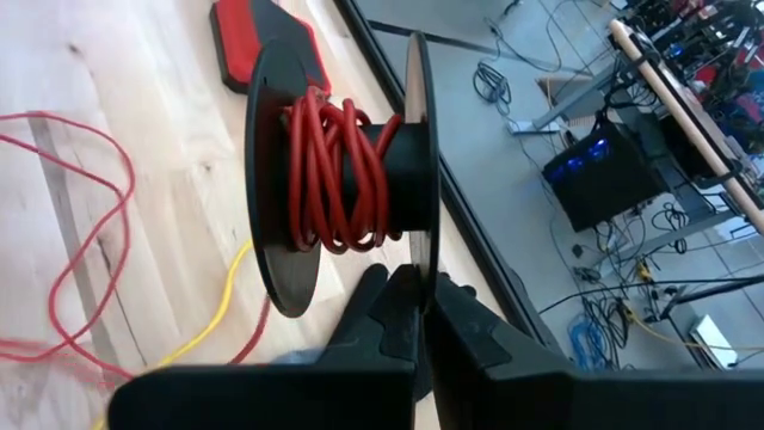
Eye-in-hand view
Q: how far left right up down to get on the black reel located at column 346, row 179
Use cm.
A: left: 2.0 centimeters / up: 2.9 centimeters
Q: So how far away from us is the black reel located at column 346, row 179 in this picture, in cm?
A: 10.2 centimeters
